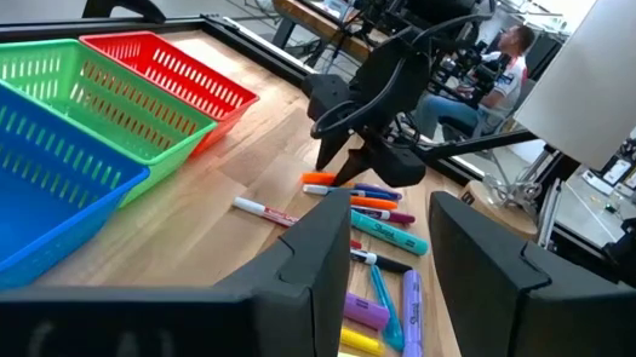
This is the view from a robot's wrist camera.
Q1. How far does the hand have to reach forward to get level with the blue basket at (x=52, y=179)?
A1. 0.15 metres.

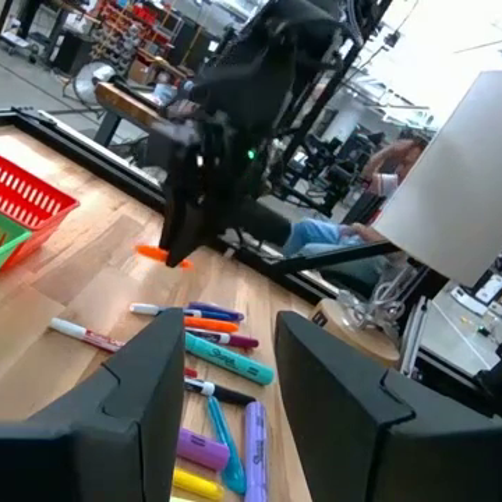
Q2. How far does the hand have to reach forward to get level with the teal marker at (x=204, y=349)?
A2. 0.29 metres.

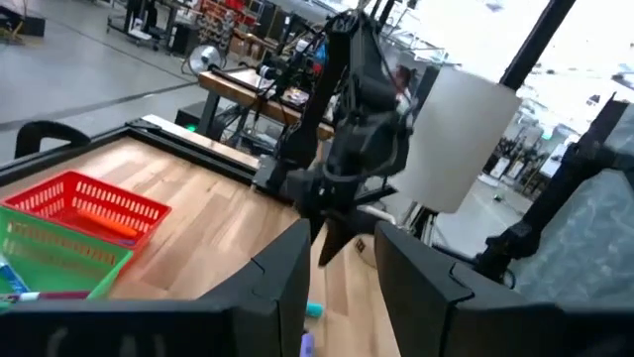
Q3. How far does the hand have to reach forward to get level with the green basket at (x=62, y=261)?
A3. 0.22 metres.

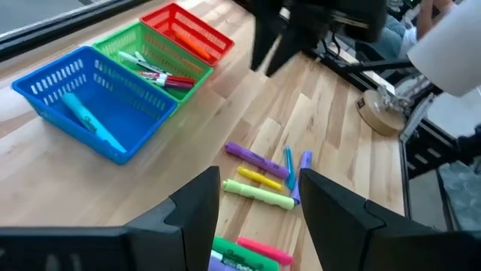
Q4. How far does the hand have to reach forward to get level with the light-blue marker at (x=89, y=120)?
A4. 0.21 metres.

